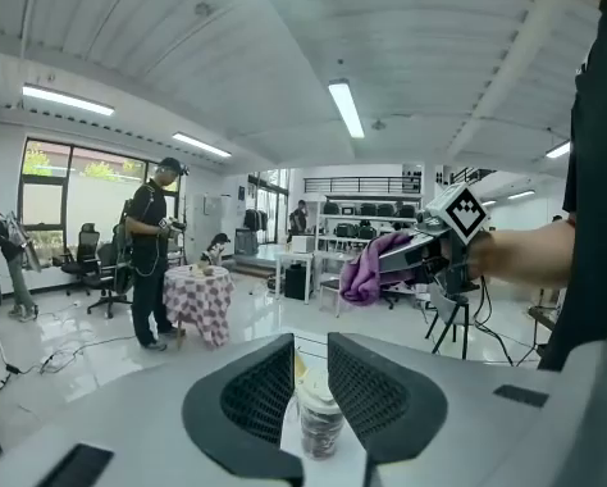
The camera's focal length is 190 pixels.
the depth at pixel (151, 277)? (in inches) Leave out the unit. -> 59.3
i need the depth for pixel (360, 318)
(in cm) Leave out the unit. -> 273.3
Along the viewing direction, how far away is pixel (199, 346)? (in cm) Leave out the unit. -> 173.6
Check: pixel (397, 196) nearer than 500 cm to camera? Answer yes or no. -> yes
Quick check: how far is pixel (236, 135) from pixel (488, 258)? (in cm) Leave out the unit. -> 410.8
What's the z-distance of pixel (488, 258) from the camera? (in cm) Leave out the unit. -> 22.3
